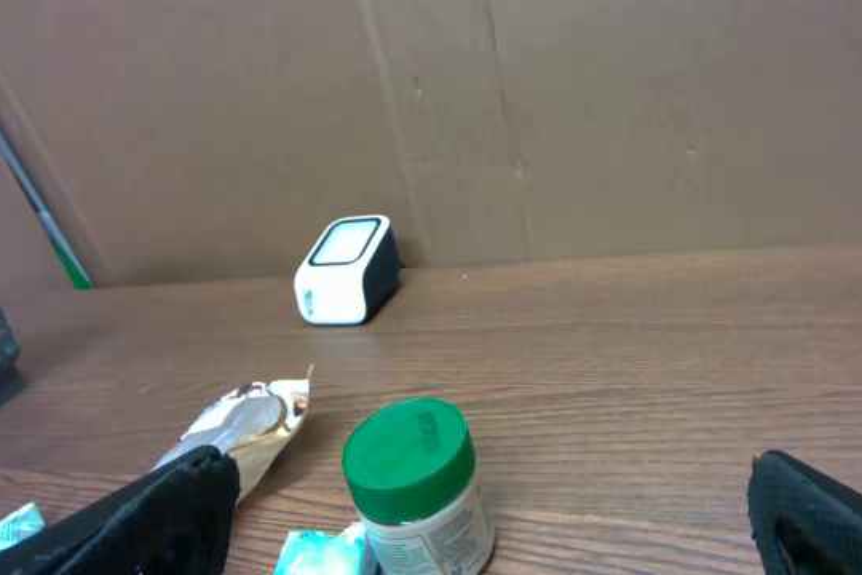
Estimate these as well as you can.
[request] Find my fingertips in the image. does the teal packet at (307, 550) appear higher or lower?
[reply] Lower
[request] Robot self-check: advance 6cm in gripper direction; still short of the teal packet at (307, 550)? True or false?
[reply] True
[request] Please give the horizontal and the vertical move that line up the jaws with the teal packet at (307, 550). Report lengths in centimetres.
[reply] 10.6cm left and 17.3cm down
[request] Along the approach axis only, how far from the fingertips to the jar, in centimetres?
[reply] 12.7cm
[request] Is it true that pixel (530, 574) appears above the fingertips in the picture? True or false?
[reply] False
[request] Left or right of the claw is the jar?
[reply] Left
